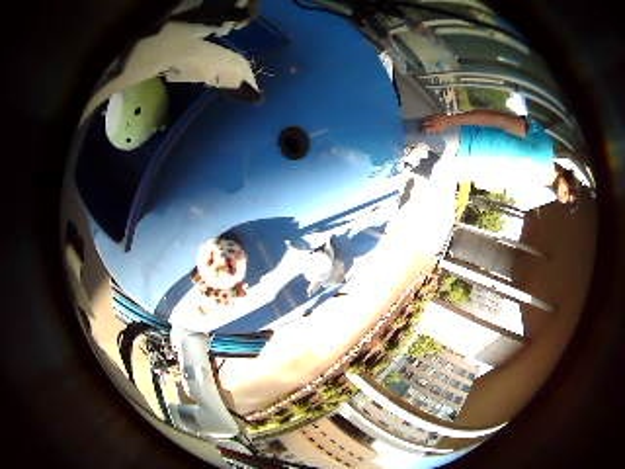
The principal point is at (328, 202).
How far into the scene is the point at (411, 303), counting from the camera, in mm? Around 4503 mm.
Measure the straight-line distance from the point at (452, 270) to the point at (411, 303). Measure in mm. Around 3563 mm.
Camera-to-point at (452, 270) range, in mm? Around 5787 mm.
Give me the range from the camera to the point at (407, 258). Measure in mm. Around 3202 mm.
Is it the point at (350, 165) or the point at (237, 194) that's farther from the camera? The point at (350, 165).
